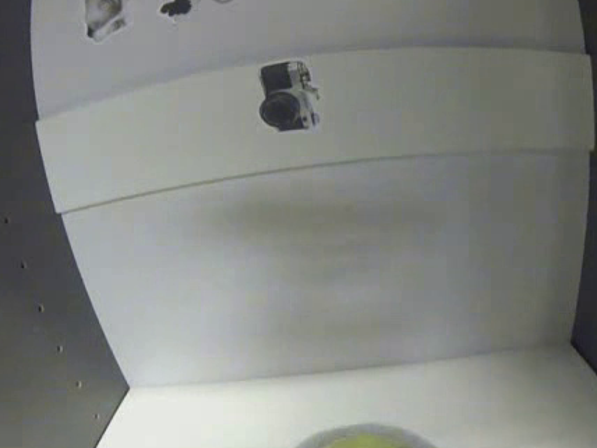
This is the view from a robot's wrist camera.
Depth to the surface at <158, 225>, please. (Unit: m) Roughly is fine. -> The surface at <158, 225> sits about 0.28 metres away.
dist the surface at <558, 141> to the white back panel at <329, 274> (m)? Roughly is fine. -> Straight line: 0.18 metres.
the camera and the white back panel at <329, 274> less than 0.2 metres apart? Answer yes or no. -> no
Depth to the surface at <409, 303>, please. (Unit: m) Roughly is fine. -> It's 0.29 metres away.
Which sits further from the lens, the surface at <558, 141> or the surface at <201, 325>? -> Probably the surface at <201, 325>.
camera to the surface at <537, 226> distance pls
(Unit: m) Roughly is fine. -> It's about 0.27 metres away.
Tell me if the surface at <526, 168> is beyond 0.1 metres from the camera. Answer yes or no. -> yes
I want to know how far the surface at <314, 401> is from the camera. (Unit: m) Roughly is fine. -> It's about 0.28 metres away.
